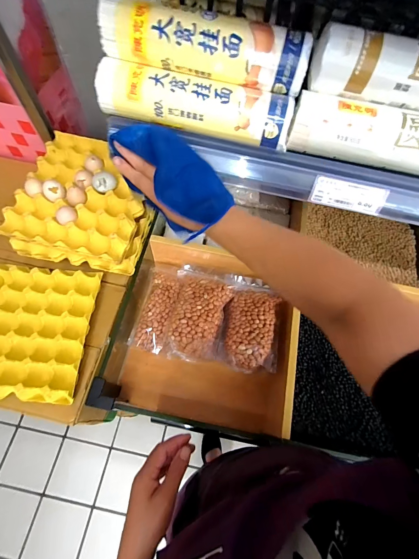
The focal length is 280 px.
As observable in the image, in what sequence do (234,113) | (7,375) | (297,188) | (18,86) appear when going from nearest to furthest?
(234,113), (297,188), (7,375), (18,86)

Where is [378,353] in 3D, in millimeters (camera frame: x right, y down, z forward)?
(128, 56, 212)

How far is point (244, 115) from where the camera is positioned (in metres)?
0.34

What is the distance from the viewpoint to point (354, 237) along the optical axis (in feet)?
2.63

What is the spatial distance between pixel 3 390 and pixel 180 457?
1.354 feet

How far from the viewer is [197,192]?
369 millimetres

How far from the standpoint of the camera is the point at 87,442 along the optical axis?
3.989 feet

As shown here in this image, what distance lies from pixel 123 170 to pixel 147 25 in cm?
16.2

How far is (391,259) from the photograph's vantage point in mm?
769

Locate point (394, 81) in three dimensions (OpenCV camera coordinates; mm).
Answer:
(209, -224, 318)

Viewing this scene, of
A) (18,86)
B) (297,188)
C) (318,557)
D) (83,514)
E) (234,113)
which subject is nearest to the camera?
(318,557)

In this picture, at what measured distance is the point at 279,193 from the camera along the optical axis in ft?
1.34

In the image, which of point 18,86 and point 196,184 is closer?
point 196,184

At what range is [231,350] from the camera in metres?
0.54

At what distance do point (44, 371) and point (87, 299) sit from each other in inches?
6.69

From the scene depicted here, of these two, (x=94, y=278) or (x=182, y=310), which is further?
(x=94, y=278)

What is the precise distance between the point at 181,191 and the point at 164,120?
0.297ft

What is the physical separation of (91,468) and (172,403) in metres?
0.89

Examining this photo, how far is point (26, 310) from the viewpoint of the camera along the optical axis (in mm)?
627

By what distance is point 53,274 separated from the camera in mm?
646

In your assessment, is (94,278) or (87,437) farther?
(87,437)

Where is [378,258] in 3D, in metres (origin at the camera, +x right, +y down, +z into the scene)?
(0.460, -0.057, 0.762)

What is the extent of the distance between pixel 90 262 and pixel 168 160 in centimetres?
38.5
